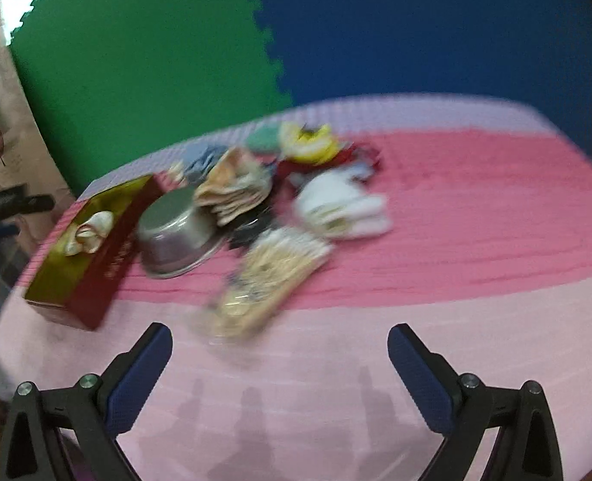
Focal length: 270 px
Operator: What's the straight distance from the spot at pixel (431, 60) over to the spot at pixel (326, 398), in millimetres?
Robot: 555 millimeters.
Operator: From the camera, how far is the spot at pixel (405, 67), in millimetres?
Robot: 397 millimeters.
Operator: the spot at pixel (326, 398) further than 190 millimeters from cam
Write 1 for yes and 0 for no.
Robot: 0
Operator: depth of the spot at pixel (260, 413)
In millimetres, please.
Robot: 132 millimeters.
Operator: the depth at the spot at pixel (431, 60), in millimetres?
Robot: 373 millimeters.
